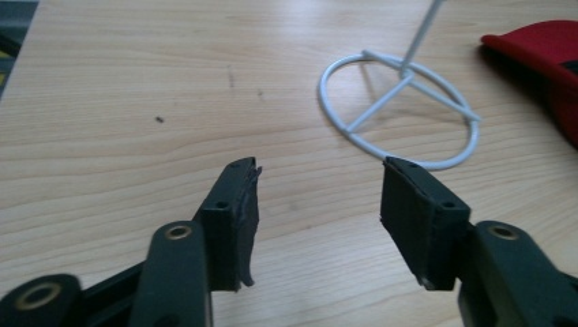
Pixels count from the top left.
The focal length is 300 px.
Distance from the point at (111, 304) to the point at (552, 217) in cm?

26.2 centimetres

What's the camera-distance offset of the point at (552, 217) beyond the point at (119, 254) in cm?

5.9 centimetres

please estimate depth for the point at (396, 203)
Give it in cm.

9.2 centimetres

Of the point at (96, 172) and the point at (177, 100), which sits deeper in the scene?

the point at (177, 100)

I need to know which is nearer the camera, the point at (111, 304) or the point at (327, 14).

the point at (111, 304)

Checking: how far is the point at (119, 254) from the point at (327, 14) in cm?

31.3 centimetres

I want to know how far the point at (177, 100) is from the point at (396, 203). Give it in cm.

17.8 centimetres

